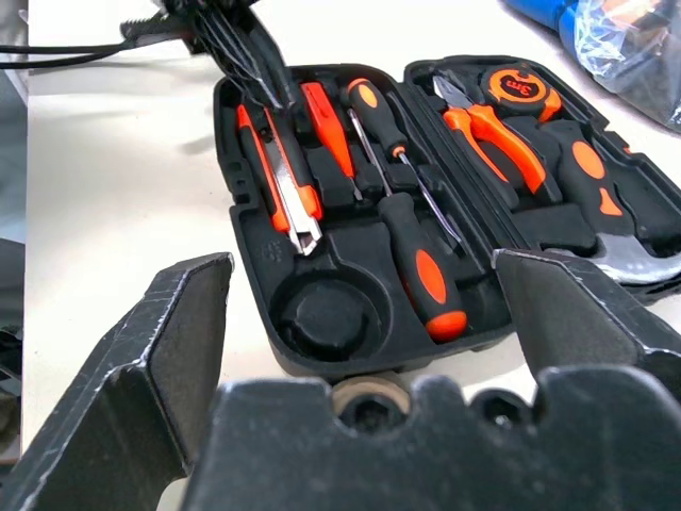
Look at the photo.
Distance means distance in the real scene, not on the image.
Say how far the spot at x=565, y=175 is from the spot at x=376, y=76. Roughly is fine.
Answer: 15 cm
Which of the two, the spot at x=162, y=78 or the spot at x=341, y=289, is further from the camera?
Answer: the spot at x=162, y=78
I'd like to know the distance between the spot at x=341, y=289 and the spot at x=162, y=78. Roughly is fine.
Answer: 24 cm
Let me know the depth of the spot at x=565, y=175. Roughly is fine.
Answer: 26 cm
How far does the spot at x=69, y=220 lie from the point of view of this shot? Roughly is fine.
Answer: 23 cm
